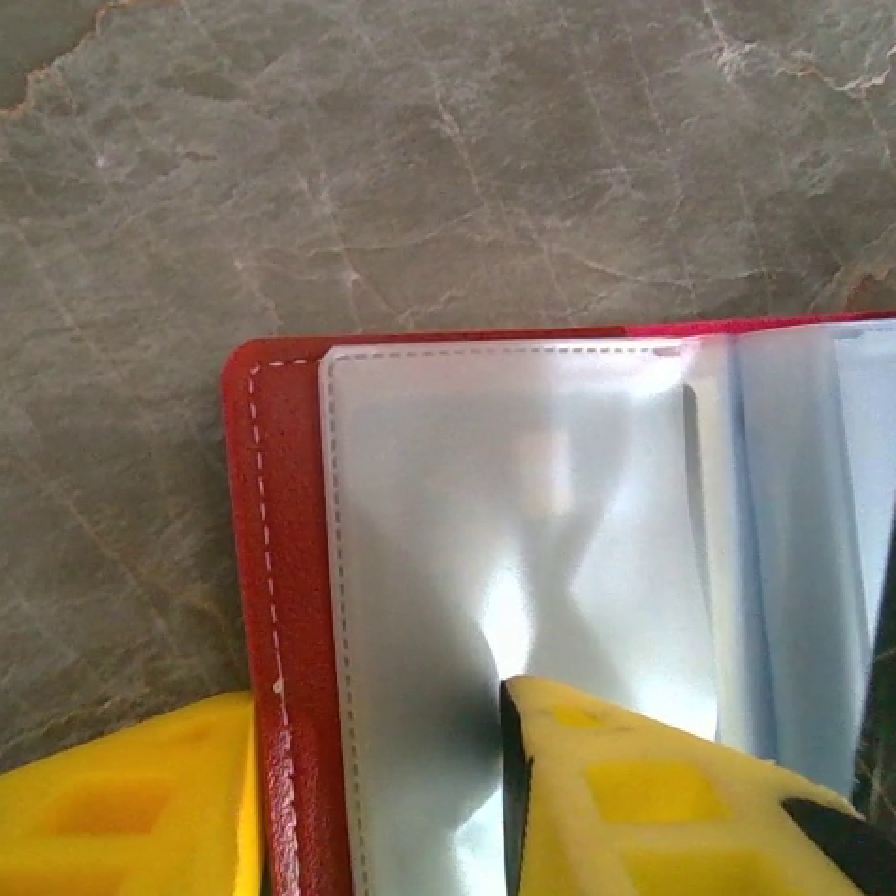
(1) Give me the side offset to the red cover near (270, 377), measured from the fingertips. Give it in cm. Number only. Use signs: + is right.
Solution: -1.4
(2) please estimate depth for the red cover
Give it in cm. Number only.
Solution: 8.5
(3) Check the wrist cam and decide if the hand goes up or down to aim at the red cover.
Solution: up
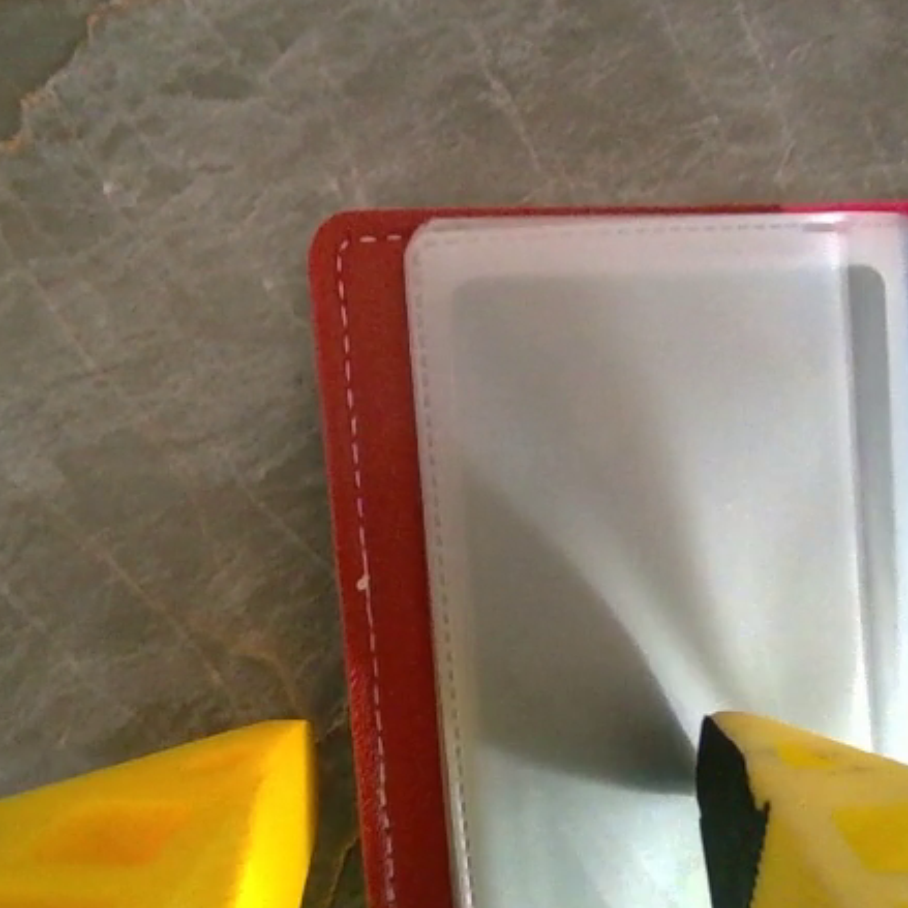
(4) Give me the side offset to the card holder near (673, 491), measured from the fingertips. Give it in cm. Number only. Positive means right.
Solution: 1.9
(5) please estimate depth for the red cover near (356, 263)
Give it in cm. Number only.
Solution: 8.6
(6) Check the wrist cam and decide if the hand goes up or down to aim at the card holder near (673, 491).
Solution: up
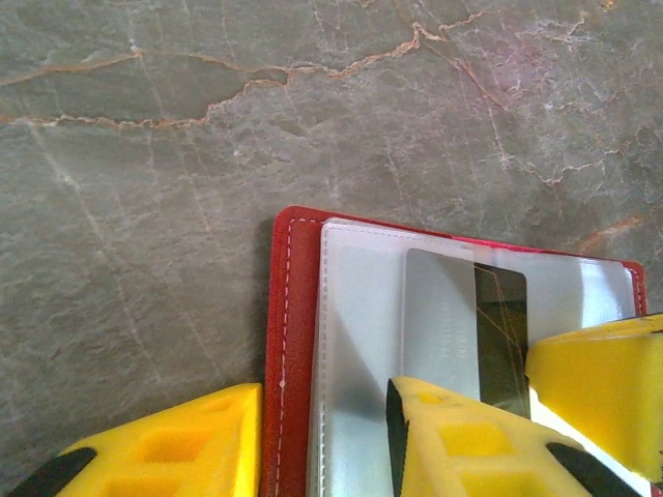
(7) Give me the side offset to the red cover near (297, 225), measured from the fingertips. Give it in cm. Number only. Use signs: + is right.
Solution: -0.9
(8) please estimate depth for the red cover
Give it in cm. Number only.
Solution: 9.9
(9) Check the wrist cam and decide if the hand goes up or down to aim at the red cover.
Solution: up
